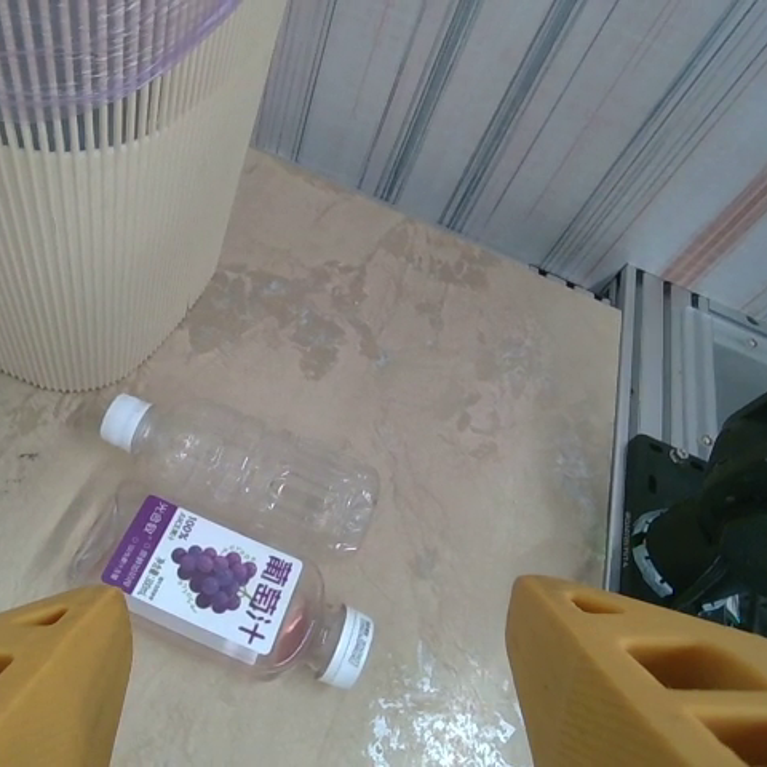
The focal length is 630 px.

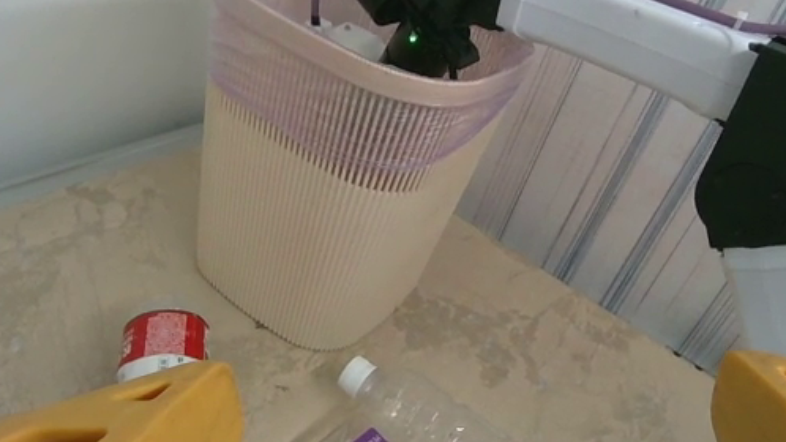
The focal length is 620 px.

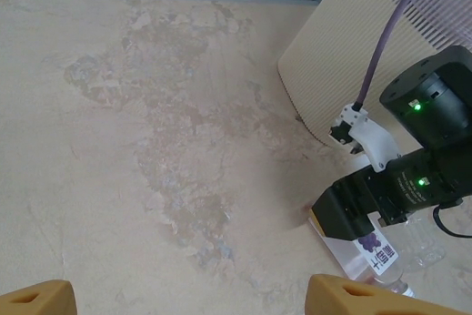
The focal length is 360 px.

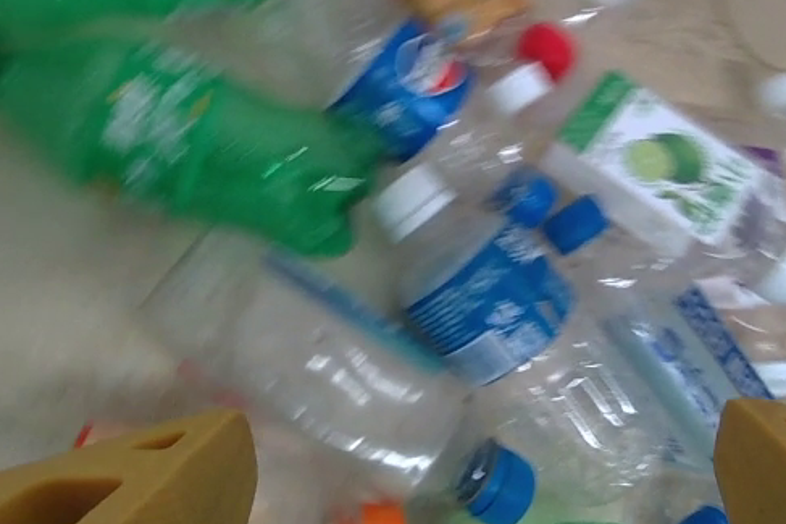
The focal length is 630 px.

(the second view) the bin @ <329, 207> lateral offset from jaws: 4.3in left.
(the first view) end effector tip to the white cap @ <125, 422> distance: 11.2in.
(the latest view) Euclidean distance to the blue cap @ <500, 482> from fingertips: 6.8in.
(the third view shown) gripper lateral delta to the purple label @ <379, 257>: 9.0in right.
